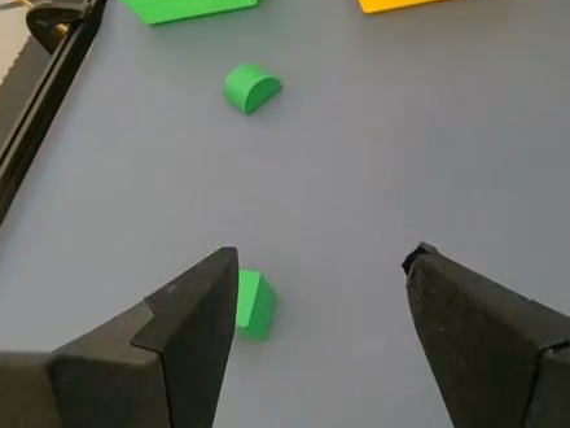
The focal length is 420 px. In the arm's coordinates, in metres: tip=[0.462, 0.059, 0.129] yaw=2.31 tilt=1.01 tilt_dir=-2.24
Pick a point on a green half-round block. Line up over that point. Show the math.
Green half-round block: pixel (251, 84)
Going straight down, the gripper lands at: (370, 385)
Gap right in the picture ≈ -0.060 m
Gap up in the picture ≈ 0.210 m
Picture right, in the arm's axes = (cos(yaw), sin(yaw)) = (cos(2.31), sin(2.31)) = (-0.674, 0.739)
Picture up, in the arm's axes = (-sin(yaw), cos(yaw)) = (-0.739, -0.674)
Move = gap right · picture right + gap up · picture up = -0.060 · (-0.674, 0.739) + 0.210 · (-0.739, -0.674) = (-0.115, -0.186) m
New position = tip + move = (0.462, 0.059) + (-0.115, -0.186) = (0.347, -0.127) m
Distance to move = √((-0.115)² + (-0.186)²) = 0.219 m
Lined up before moving (within 0.02 m)? 0.219 ≥ 0.02, so no
